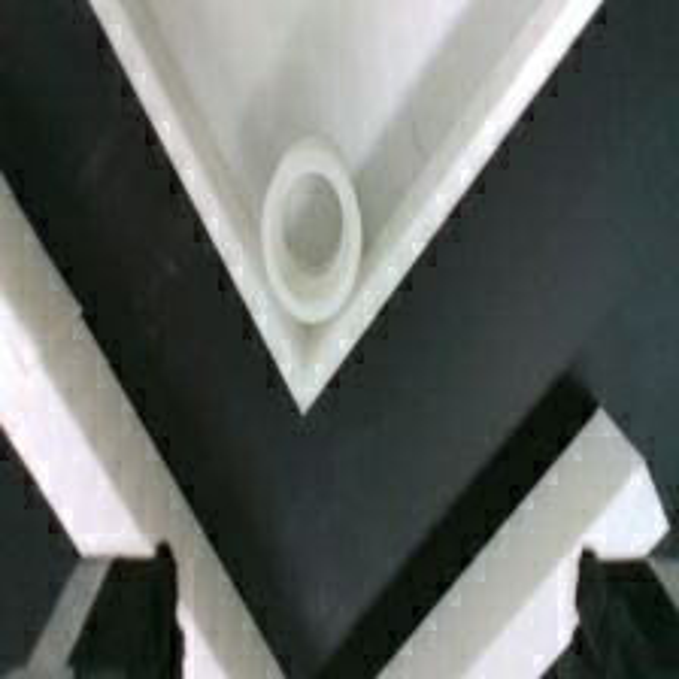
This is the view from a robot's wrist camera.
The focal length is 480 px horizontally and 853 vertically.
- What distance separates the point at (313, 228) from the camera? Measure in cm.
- The point at (313, 228) sits about 18.3 cm away.
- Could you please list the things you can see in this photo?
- A white tray with a raised rim, a white ring-shaped piece, long white bars, a dark surface and dark gripper fingers are in view.
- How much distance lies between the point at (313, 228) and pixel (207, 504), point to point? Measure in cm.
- 8.0 cm or so.
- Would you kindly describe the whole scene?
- A wrist or gripper camera looks at a dark surface, where the corner of a white, rimmed tray points toward the middle of the view. A white, hollow round piece sits inside that corner. White bars run diagonally across the lower left and lower right, and dark gripper tips show at the bottom edges.
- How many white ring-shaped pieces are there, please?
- Just one.
